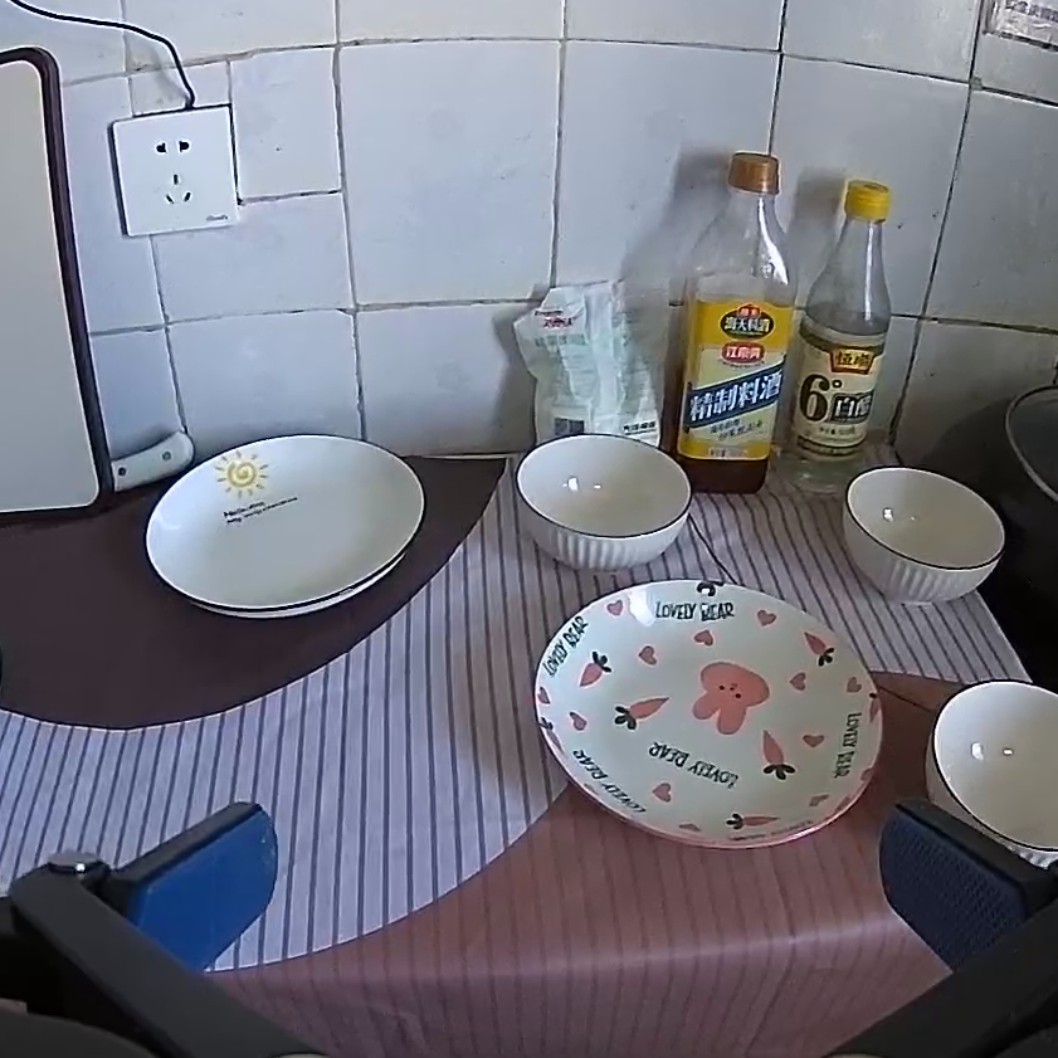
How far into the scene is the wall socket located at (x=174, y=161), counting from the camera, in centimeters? about 57 centimeters
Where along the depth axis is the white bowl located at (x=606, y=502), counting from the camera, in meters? about 0.66 meters
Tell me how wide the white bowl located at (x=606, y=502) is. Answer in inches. about 4 inches
